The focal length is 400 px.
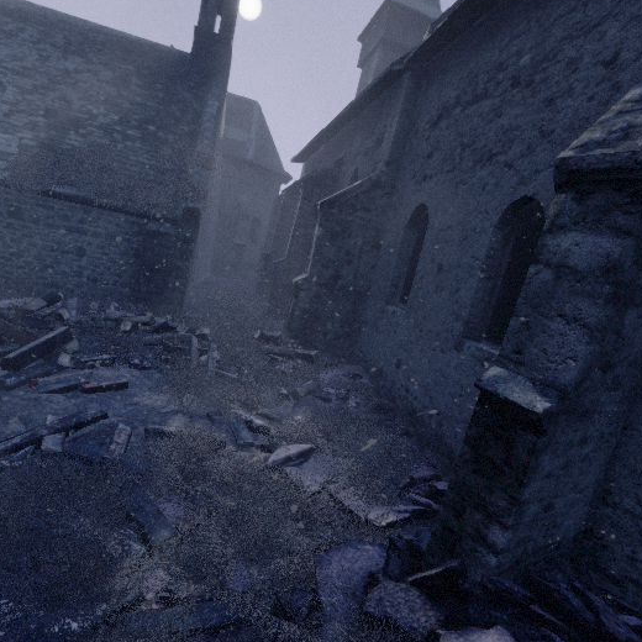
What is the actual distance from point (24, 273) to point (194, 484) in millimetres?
9087

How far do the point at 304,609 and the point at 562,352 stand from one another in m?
2.72

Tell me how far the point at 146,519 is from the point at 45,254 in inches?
361

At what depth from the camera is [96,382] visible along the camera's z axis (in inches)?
253

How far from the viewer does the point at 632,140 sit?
284 centimetres

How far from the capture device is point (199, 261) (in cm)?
1839

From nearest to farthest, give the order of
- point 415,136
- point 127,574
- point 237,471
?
point 127,574, point 237,471, point 415,136

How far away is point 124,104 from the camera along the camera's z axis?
12.3 meters

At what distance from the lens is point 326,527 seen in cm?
399

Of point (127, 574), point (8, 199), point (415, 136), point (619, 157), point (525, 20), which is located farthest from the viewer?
point (8, 199)

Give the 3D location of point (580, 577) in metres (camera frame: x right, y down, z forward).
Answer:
(2.40, 2.37, 3.73)

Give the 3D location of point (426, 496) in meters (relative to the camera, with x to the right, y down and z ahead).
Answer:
(1.24, 2.08, 4.73)

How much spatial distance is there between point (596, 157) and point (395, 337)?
510cm

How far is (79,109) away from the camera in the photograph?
37.7ft

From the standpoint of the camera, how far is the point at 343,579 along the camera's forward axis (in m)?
3.24

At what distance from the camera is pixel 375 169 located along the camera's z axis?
31.3 feet

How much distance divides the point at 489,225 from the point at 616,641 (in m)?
4.52

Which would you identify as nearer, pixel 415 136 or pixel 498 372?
pixel 498 372

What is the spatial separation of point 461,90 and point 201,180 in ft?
23.4

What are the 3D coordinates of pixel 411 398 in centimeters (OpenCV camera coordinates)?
(154, 131, 678)

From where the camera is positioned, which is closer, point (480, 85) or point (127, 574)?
point (127, 574)

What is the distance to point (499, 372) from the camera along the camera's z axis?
11.0ft

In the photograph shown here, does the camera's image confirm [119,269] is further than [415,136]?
Yes
